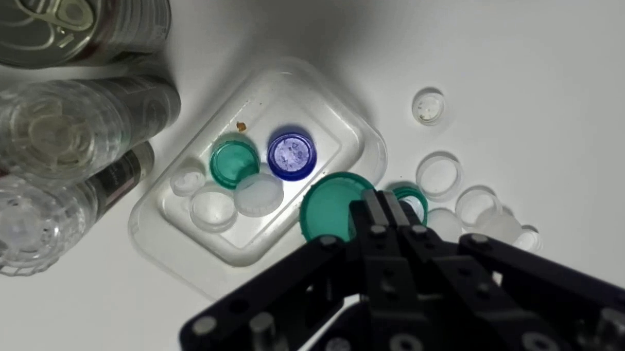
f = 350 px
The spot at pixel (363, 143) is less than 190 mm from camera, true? No.
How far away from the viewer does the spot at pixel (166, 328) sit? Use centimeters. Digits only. 33.4
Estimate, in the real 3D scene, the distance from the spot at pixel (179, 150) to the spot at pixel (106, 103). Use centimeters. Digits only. 12.4
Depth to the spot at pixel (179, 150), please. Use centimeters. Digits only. 28.5
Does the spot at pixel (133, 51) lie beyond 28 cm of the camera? No.
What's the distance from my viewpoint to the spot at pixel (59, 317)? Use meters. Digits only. 0.319
